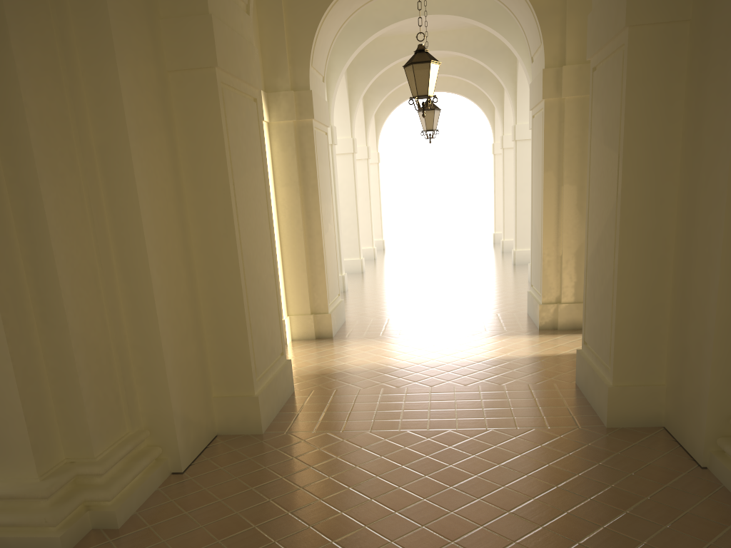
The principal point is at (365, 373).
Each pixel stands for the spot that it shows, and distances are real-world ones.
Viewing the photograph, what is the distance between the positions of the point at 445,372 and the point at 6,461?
17.6 ft

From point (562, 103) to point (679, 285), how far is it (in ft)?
16.9

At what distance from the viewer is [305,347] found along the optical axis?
33.9 ft

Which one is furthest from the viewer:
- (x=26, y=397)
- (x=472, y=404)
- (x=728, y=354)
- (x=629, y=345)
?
(x=472, y=404)

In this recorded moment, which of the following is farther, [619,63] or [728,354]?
[619,63]

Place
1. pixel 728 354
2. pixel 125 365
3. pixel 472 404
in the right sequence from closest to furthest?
pixel 728 354 < pixel 125 365 < pixel 472 404

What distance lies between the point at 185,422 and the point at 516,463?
3.07 metres

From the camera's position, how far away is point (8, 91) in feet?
13.9

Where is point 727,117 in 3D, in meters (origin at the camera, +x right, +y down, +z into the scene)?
(2.63, -1.87, 4.55)

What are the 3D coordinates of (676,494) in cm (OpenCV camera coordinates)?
(239, 93, 480)

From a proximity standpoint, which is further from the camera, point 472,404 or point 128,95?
point 472,404

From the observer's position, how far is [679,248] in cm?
554

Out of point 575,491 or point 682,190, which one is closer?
point 575,491

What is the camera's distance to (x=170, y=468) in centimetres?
579

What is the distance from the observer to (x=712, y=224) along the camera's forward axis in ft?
15.9

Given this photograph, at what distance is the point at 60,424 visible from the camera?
16.1 ft

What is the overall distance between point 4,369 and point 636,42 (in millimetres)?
5633

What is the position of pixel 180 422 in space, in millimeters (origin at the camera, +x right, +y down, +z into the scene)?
(-1709, 448, 5791)

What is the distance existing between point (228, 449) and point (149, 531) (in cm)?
158

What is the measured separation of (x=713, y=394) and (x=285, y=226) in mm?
7283

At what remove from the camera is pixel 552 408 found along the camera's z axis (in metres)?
6.80

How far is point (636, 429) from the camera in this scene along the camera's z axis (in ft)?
19.9

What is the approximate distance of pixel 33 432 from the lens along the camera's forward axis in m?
4.63
